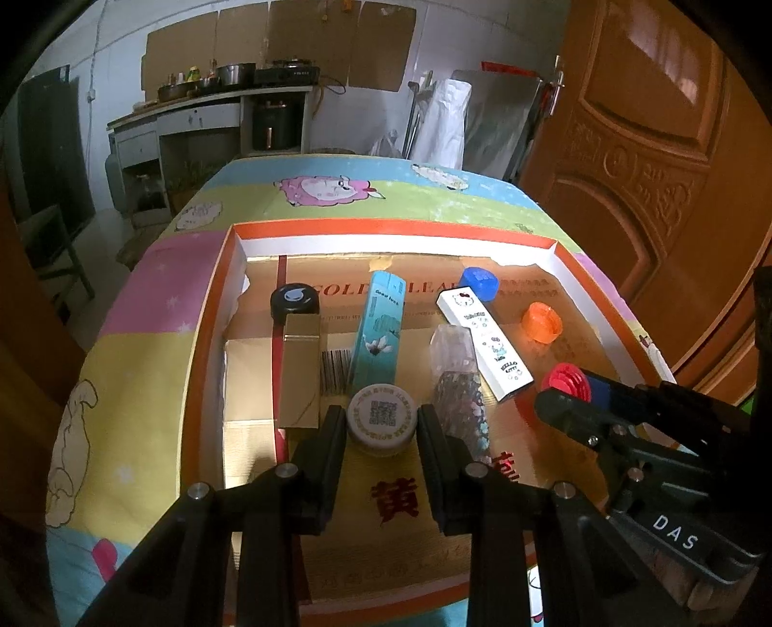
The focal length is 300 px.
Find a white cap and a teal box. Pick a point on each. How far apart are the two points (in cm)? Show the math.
White cap: pixel (382, 421), depth ≈ 11.6 cm
Teal box: pixel (379, 333), depth ≈ 15.4 cm
Offset in the image plane ≈ 3.6 cm
Depth offset = 15.4 - 11.6 = 3.8 cm
Straight-line distance = √(offset in the image plane² + depth offset²) = √(3.6² + 3.8²) = 5.2 cm
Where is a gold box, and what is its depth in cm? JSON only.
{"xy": [302, 369], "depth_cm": 12.9}
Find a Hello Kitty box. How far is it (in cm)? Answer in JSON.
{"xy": [488, 345], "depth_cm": 16.4}
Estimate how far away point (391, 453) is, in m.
0.12
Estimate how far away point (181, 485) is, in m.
0.08
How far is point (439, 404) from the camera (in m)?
0.14
